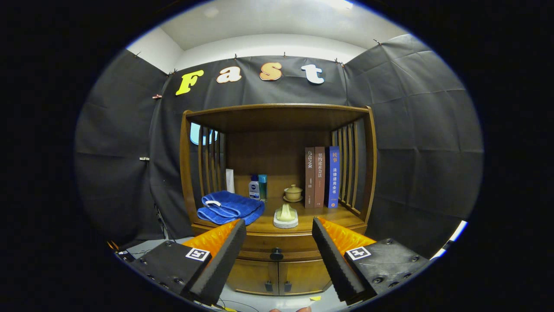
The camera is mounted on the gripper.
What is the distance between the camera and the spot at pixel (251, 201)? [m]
About 0.46 meters.
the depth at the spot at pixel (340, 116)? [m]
About 0.40 meters.
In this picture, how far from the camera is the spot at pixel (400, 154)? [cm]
About 64 centimeters.
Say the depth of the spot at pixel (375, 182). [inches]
About 13 inches.
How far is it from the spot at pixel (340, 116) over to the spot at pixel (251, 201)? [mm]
About 432 millimeters.
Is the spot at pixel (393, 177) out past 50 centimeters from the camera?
Yes.
